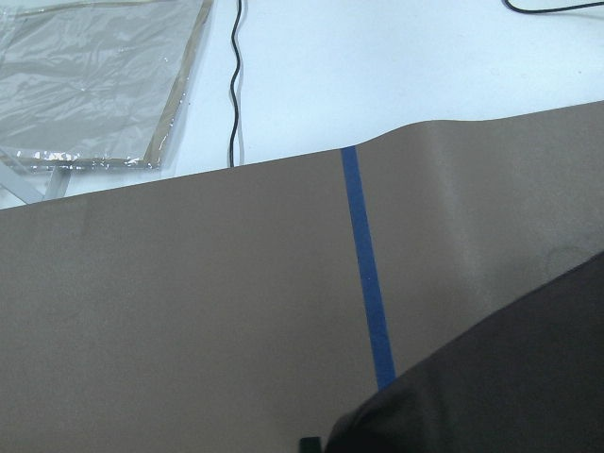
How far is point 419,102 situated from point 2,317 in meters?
0.394

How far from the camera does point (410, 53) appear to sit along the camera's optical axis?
46.9 centimetres

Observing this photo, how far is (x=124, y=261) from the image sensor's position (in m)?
0.294

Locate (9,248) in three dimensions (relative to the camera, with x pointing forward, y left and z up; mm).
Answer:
(318, 212, -14)

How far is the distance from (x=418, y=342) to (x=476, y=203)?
0.092 meters

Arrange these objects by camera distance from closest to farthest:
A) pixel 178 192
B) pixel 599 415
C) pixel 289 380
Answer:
pixel 599 415 → pixel 289 380 → pixel 178 192

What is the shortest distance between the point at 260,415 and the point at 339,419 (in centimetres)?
4.3

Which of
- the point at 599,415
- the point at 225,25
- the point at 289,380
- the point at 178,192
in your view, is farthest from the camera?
the point at 225,25

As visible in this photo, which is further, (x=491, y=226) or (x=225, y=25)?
(x=225, y=25)

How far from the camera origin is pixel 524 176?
266 millimetres

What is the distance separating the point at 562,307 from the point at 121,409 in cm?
23.5

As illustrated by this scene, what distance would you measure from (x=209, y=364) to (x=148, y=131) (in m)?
0.305

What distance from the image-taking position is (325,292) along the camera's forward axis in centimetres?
25.7

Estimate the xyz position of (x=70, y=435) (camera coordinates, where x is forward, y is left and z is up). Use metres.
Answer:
(0.248, 0.132, -0.117)

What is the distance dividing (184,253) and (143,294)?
0.036m

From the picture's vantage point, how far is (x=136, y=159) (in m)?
0.448

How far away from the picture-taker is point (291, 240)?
10.88 inches

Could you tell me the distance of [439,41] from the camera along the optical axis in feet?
1.539

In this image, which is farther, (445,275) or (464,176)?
(464,176)

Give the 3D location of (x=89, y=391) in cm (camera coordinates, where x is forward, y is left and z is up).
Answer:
(25.8, 12.5, -9.5)

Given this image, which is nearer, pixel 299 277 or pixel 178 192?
pixel 299 277

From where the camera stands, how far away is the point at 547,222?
0.250 metres

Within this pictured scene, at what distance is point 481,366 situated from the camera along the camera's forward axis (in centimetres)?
18.5
